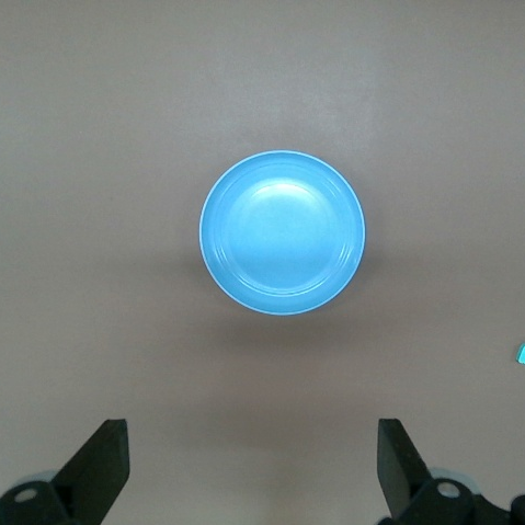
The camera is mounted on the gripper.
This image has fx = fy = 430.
width across the blue plate near 283,221:
19.7 centimeters
the blue plate near 283,221 range from camera:
52.2 centimeters
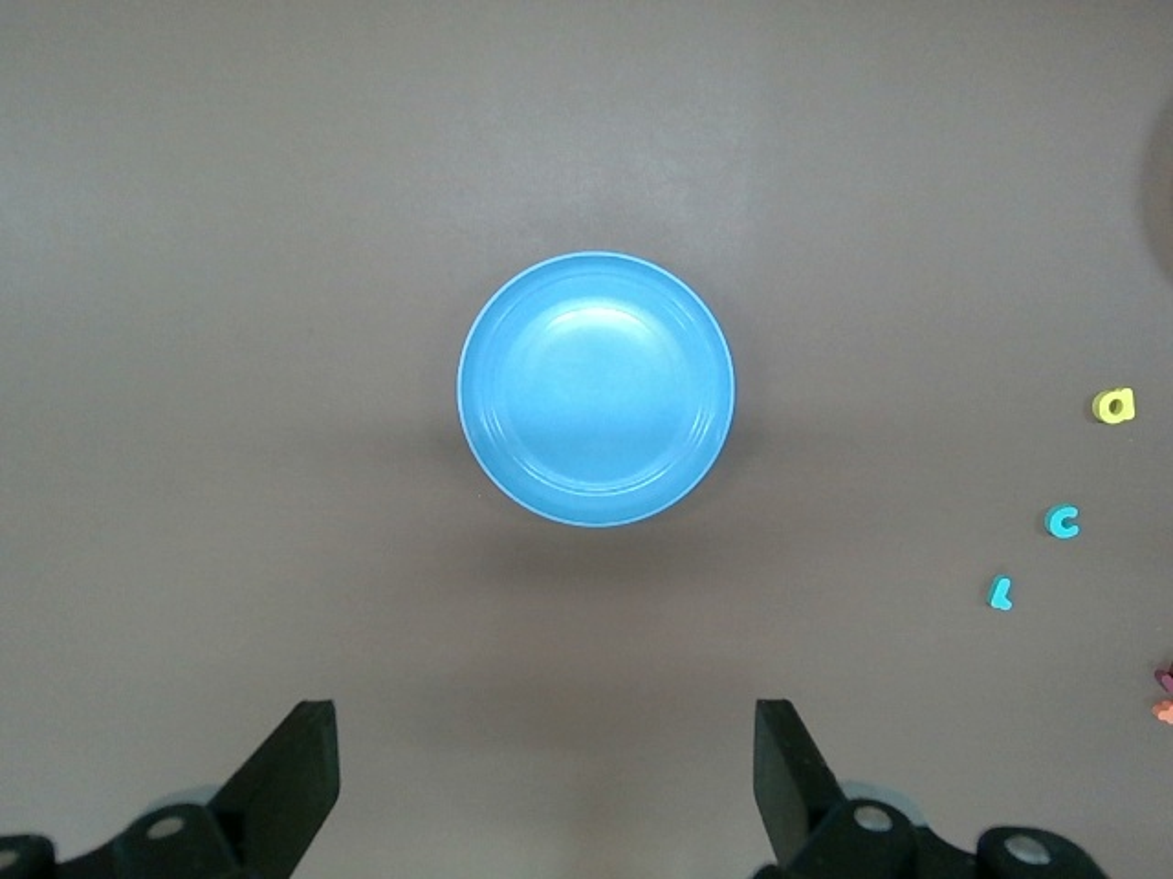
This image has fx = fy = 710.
the blue plate near 596,367 range from camera:
52.1 centimeters
